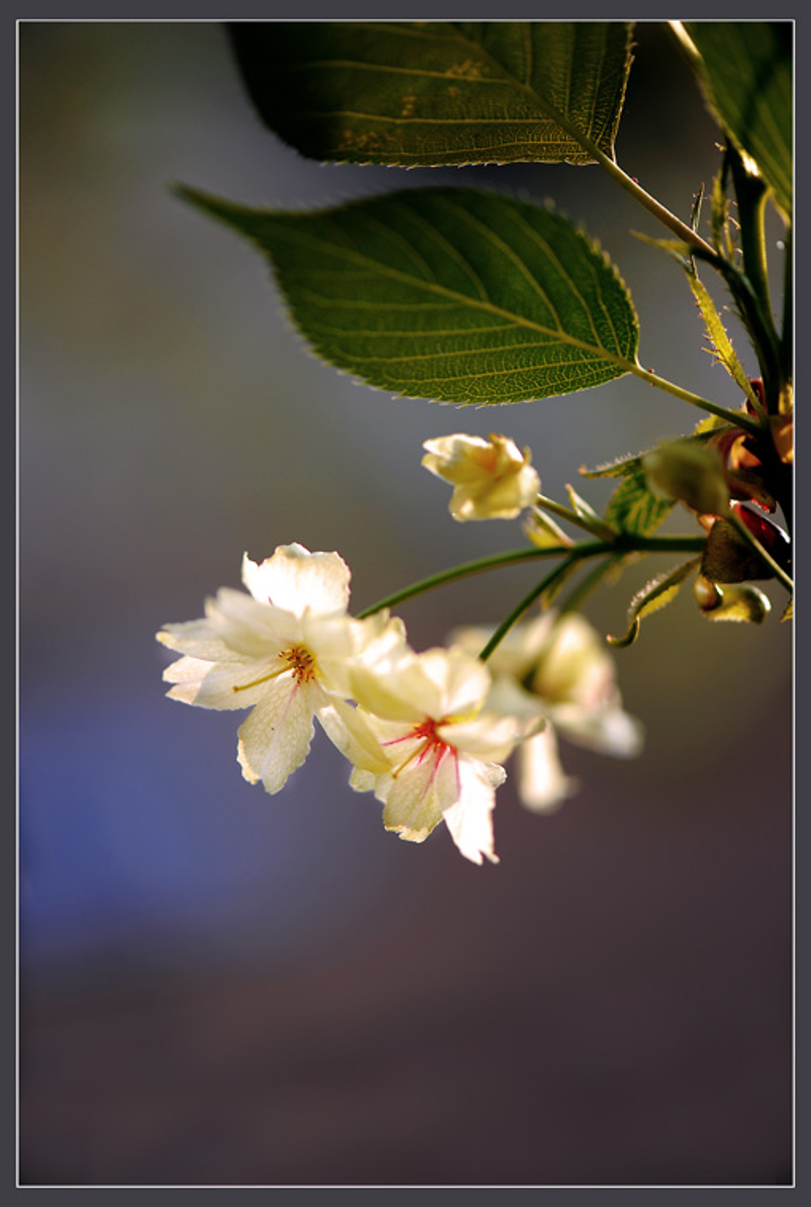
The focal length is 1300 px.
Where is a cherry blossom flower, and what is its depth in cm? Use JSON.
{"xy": [282, 659], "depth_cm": 22.1}
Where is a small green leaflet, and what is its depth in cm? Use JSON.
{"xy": [447, 293], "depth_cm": 19.4}
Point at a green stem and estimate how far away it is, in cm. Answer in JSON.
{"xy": [543, 552], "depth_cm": 19.9}
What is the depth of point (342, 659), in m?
0.199
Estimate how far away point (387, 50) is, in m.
0.187
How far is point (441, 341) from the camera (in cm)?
19.8
